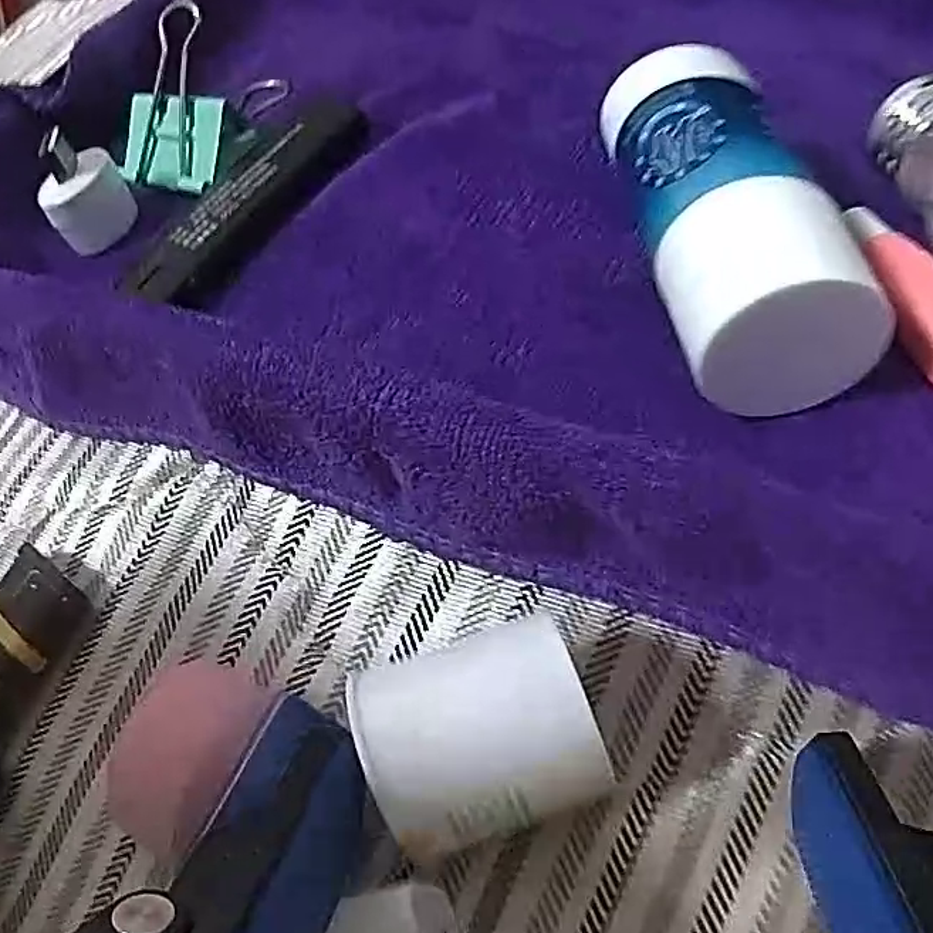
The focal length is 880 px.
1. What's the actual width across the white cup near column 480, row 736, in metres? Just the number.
0.031
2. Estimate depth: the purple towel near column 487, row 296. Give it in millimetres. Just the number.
178
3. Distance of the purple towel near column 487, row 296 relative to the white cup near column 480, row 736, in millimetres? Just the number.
102
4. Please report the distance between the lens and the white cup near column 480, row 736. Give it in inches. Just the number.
4.3
